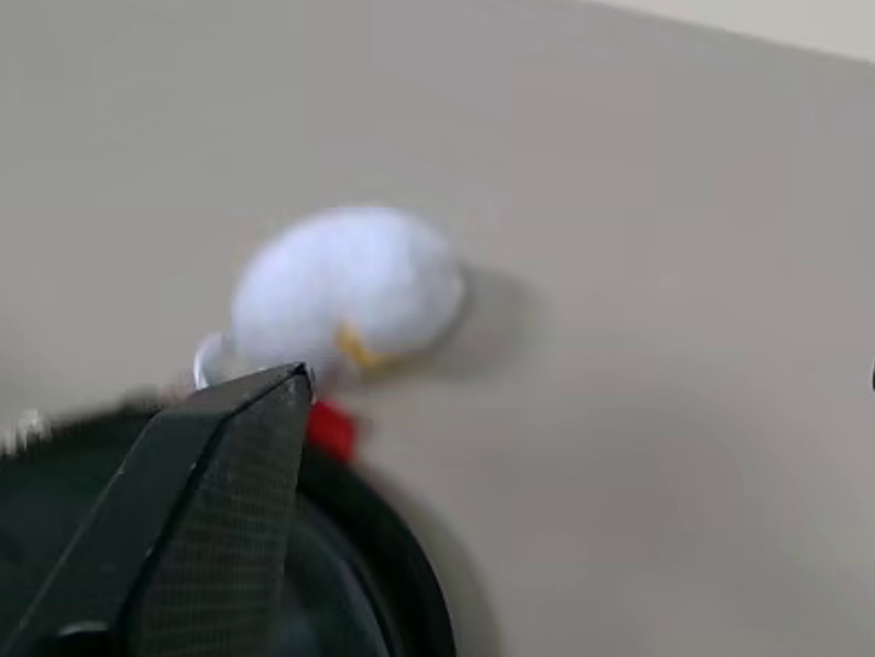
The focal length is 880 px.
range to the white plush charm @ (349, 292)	24.5 cm.
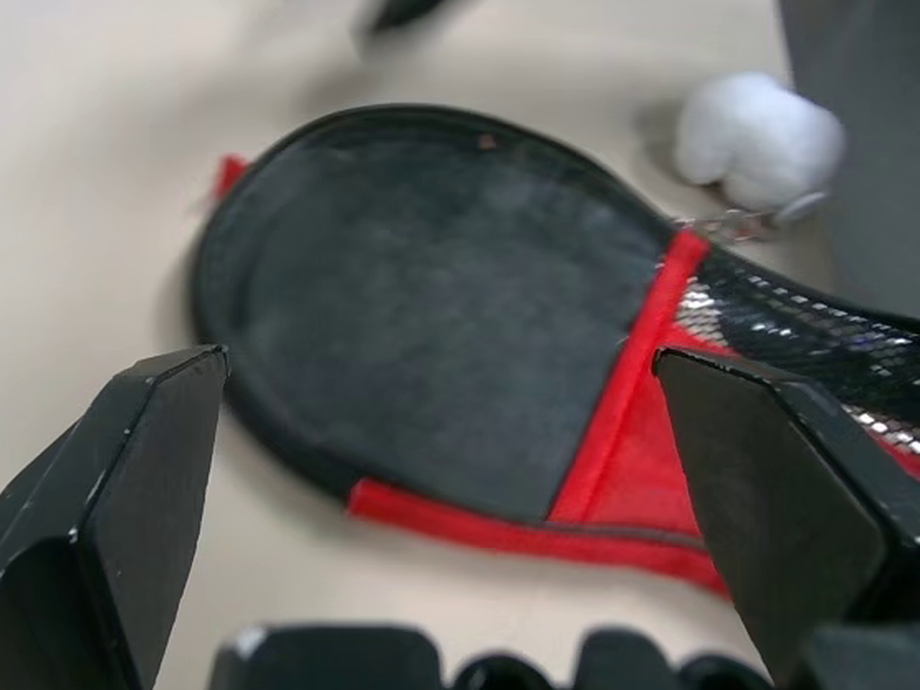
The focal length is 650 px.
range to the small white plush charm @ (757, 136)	28.4 cm.
